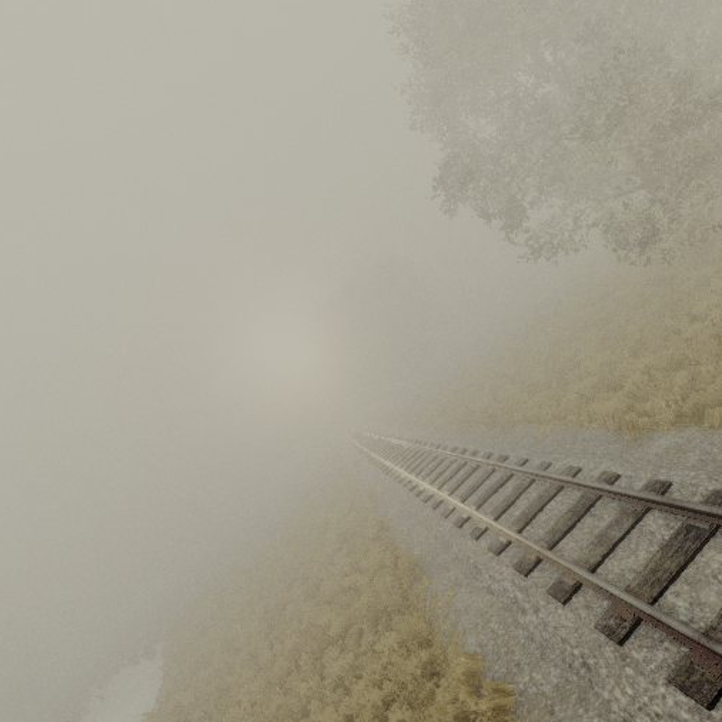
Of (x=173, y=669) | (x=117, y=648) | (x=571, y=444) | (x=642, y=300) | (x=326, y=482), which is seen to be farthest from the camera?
(x=117, y=648)

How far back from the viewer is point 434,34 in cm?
1900

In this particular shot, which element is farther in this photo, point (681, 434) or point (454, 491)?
point (454, 491)

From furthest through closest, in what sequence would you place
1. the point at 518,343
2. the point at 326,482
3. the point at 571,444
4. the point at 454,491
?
1. the point at 326,482
2. the point at 518,343
3. the point at 454,491
4. the point at 571,444

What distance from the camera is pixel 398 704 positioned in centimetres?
816

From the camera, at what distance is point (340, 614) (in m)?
12.7

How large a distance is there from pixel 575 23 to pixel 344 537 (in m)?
22.5

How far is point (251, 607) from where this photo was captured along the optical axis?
20737 millimetres

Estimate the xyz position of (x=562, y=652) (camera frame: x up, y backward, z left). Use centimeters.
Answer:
(-379, -581, -264)

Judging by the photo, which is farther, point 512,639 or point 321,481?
point 321,481

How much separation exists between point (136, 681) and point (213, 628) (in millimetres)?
12306

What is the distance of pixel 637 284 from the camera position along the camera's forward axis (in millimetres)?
19310

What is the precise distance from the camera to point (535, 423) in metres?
14.8

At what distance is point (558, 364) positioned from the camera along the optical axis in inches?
672

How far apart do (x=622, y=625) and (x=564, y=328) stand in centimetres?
2040

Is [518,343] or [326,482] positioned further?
[326,482]

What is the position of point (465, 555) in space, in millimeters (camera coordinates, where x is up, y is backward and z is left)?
(-4254, -9890, -2326)

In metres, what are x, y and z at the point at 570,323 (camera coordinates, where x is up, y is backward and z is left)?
(2.05, -23.94, -11.36)

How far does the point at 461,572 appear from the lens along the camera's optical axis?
31.5 feet
